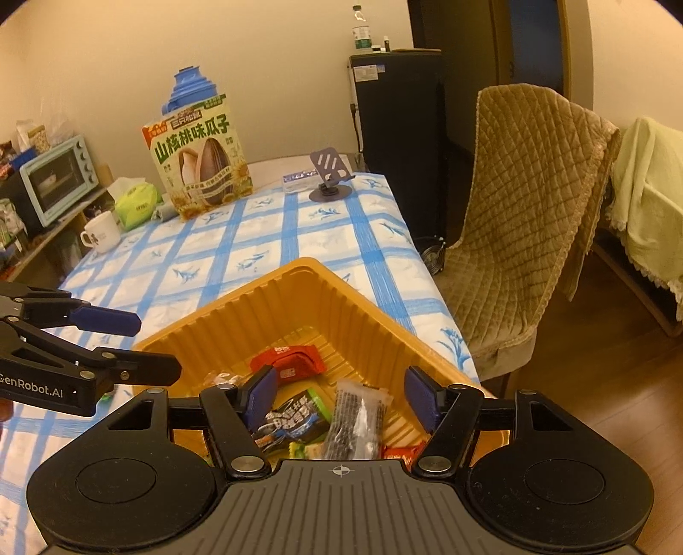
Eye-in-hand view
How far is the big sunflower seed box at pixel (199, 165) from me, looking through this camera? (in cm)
Roughly 60.3 cm
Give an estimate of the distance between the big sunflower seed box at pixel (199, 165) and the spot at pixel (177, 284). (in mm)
Roughly 306 mm
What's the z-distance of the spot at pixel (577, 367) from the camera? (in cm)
Roughly 100.6 cm
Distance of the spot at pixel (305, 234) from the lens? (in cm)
Roughly 50.7 cm
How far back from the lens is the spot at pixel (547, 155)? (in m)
Roughly 0.525 m
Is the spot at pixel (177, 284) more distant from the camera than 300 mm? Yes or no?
Yes
